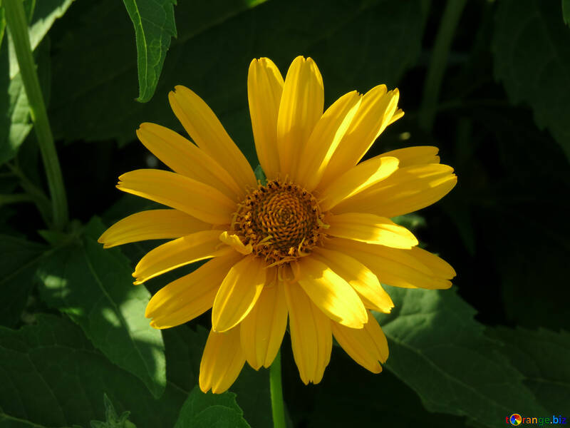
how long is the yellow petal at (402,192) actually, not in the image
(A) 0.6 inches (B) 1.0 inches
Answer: (B) 1.0 inches
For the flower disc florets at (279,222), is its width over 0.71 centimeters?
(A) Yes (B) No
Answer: (A) Yes
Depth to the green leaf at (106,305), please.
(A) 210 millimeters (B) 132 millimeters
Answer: (A) 210 millimeters
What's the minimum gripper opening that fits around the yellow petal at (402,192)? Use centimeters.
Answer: 0.8 centimeters
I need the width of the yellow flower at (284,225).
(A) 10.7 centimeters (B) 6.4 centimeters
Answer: (B) 6.4 centimeters
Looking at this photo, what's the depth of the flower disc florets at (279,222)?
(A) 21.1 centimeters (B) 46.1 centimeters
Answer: (A) 21.1 centimeters
